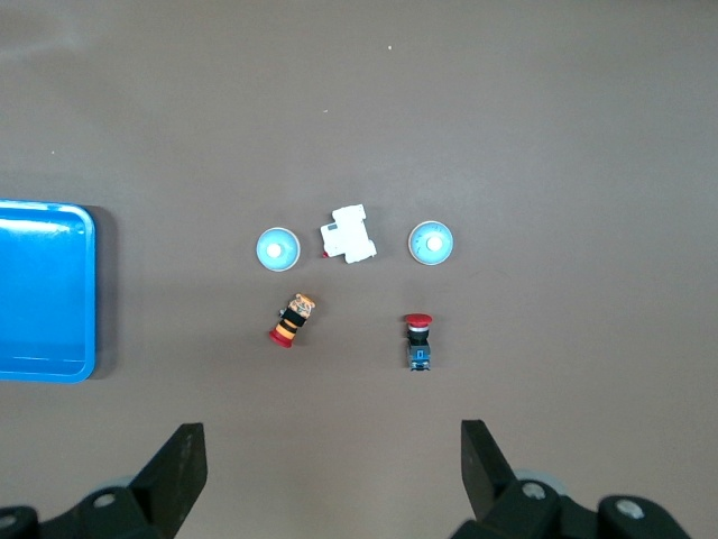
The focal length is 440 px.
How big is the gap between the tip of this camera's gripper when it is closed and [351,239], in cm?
46.1

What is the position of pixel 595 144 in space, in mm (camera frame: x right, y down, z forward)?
(342, -186, 631)

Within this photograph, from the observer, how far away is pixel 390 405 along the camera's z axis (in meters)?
0.673

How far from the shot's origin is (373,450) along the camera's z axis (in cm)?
68.2

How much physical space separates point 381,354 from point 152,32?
0.578 m

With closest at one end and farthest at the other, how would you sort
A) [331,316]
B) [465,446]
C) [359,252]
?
[465,446] < [359,252] < [331,316]

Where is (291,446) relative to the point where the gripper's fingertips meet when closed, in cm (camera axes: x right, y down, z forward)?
(-10.0, 21.6, 51.7)

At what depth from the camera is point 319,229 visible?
64.5 centimetres

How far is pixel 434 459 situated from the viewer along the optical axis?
0.683m

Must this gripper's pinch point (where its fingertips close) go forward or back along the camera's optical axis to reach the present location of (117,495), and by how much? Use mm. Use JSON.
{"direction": "back", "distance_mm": 58}

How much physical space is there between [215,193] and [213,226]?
1.89 inches

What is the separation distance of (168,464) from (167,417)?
63.3cm

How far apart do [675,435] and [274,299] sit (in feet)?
2.171

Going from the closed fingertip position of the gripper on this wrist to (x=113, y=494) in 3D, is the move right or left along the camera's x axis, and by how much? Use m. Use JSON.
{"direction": "left", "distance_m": 0.050}

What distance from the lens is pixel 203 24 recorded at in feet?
2.022

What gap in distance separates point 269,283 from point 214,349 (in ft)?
0.441

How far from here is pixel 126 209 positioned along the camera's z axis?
2.106ft

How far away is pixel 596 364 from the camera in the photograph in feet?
2.181

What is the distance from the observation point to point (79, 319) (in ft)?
2.147

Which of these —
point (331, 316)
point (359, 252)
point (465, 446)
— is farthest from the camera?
point (331, 316)

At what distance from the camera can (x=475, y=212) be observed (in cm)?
64.3

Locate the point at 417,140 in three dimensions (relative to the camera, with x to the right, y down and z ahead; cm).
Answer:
(8.2, -19.0, 63.2)

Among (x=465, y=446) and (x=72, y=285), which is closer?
(x=465, y=446)

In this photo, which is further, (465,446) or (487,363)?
(487,363)

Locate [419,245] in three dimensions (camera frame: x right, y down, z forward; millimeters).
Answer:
(82, -37, 623)

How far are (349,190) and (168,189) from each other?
0.267 m
